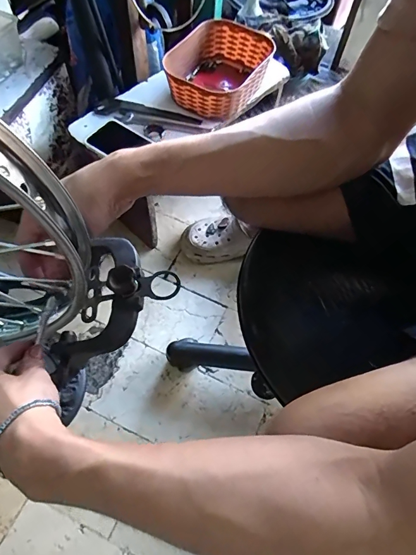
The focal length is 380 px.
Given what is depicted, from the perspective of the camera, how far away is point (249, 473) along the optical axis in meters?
0.22

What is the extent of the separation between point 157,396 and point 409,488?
566mm

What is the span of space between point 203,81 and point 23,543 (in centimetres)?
89.1

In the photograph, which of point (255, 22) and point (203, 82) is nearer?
point (203, 82)

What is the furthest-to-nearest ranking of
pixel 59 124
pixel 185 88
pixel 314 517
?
pixel 59 124 > pixel 185 88 > pixel 314 517

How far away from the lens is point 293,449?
0.24 m

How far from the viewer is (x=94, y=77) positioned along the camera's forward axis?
0.74 m

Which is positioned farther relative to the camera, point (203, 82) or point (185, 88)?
point (203, 82)

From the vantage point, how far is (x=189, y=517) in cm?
21.6

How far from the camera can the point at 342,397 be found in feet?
0.97

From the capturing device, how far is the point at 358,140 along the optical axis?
0.33 m

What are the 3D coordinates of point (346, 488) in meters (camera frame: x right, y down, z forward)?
(0.076, 0.116, 0.207)

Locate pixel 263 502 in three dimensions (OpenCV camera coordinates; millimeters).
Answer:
(30, 123, 206)

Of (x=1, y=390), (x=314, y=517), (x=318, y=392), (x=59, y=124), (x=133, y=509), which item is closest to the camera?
(x=314, y=517)

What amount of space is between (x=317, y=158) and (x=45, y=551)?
0.69 m

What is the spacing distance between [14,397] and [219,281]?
579mm

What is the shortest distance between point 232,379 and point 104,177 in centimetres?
51.5

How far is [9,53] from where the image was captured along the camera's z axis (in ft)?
2.18

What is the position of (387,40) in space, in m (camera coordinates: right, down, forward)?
(0.138, -0.182, 0.289)

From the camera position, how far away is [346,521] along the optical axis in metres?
0.19

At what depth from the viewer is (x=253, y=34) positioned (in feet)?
2.44

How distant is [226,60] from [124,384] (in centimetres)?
68.7

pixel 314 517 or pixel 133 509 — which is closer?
pixel 314 517
